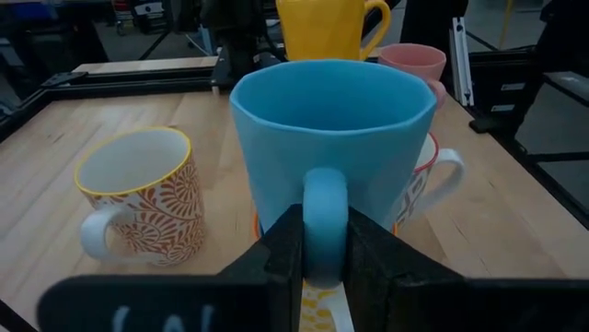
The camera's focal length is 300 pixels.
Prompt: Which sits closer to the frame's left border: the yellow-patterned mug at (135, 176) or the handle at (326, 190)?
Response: the yellow-patterned mug

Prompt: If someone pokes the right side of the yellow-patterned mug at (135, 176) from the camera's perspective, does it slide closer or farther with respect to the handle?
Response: farther

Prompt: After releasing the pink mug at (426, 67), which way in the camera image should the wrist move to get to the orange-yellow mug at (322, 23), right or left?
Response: left

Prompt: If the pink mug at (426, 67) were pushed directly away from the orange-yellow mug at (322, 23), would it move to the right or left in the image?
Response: right

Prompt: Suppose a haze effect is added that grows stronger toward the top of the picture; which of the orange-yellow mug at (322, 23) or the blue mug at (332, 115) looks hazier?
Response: the orange-yellow mug

